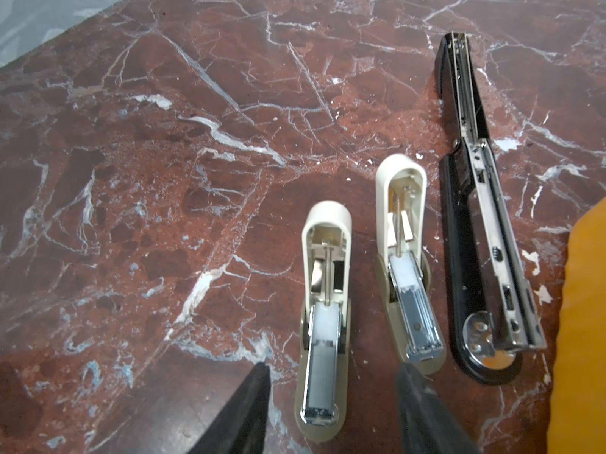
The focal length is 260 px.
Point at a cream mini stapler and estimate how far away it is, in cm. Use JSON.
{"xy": [320, 399], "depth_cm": 12.6}
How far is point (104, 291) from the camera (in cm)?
17.5
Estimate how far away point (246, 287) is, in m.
0.172
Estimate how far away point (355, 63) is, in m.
0.283
